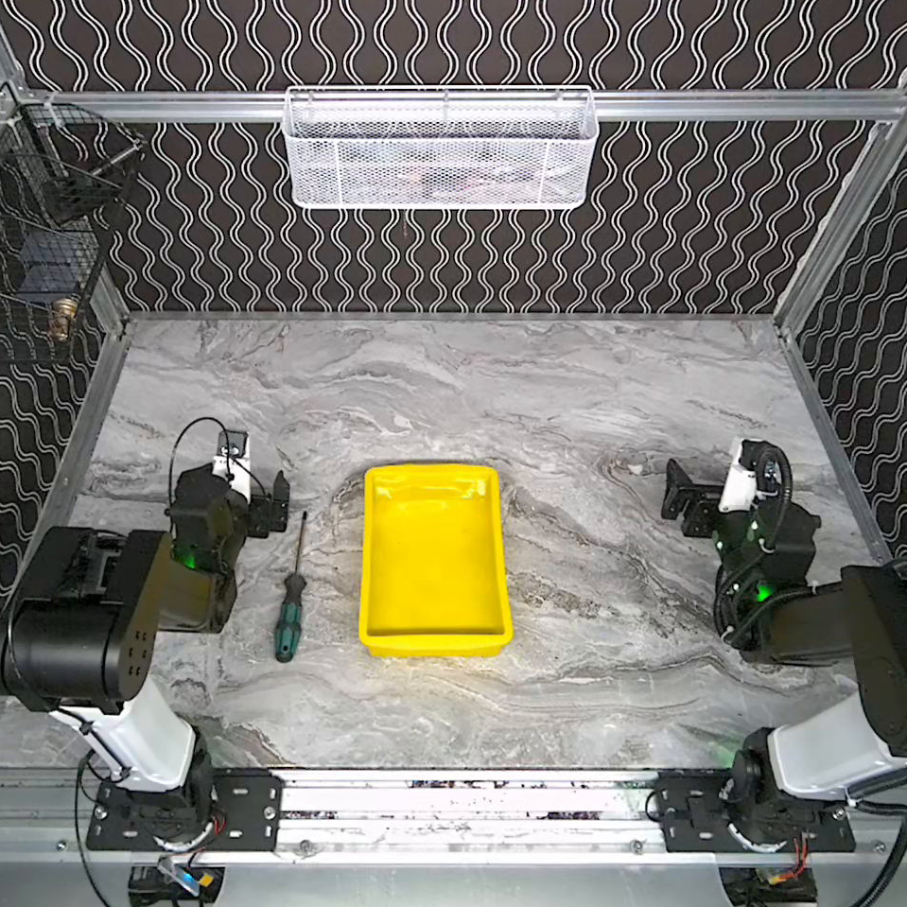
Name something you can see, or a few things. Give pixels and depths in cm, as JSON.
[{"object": "black wire mesh basket", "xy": [23, 254], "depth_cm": 92.5}, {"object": "white wire mesh basket", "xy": [444, 153], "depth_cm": 62.0}, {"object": "yellow plastic bin", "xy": [436, 571], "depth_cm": 92.7}, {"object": "aluminium back crossbar", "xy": [36, 108], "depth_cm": 93.0}]
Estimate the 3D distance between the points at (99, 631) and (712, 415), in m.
0.927
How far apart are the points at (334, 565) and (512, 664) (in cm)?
26.2
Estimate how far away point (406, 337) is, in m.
1.210
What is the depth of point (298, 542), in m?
0.955
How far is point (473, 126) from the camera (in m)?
0.602
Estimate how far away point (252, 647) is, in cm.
87.4
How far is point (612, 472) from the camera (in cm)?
103.6
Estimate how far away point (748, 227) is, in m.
1.128
